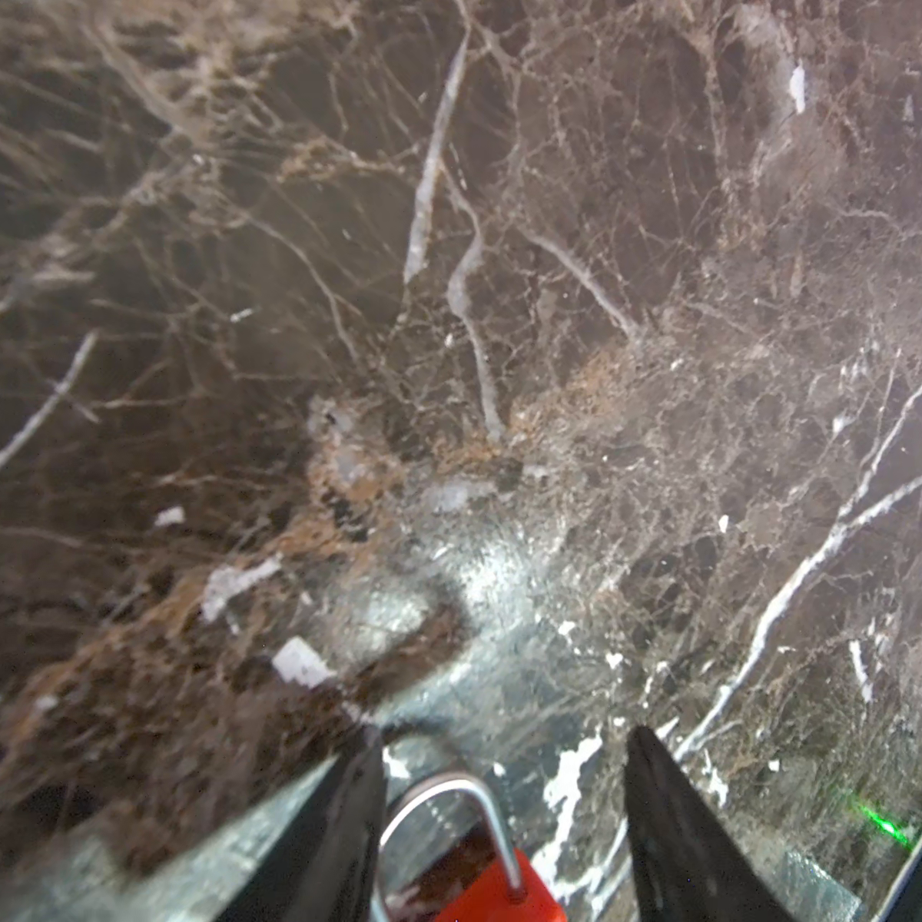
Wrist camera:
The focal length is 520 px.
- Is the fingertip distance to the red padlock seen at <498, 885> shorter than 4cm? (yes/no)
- no
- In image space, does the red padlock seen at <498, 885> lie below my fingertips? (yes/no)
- yes
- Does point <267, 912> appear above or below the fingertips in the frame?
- below
